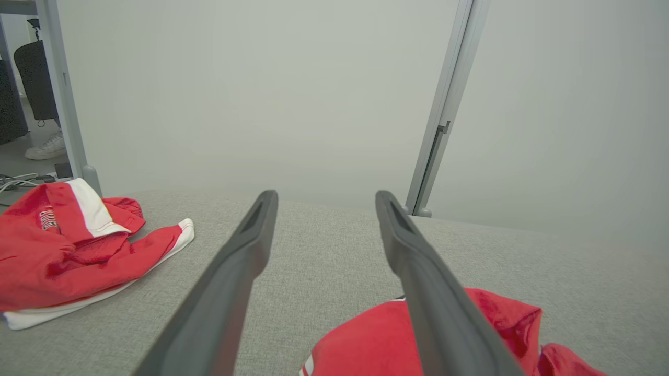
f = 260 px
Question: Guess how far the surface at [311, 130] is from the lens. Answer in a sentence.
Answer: The depth of the surface at [311, 130] is 26.7 in.

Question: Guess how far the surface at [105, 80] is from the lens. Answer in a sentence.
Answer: The depth of the surface at [105, 80] is 25.3 in.

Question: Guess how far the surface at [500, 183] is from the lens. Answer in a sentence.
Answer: The depth of the surface at [500, 183] is 28.4 in.

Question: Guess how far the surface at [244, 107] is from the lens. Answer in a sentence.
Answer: The depth of the surface at [244, 107] is 26.0 in.

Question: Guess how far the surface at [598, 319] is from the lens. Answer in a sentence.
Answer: The depth of the surface at [598, 319] is 10.6 in.

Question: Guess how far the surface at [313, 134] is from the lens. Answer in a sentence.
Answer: The depth of the surface at [313, 134] is 26.9 in.

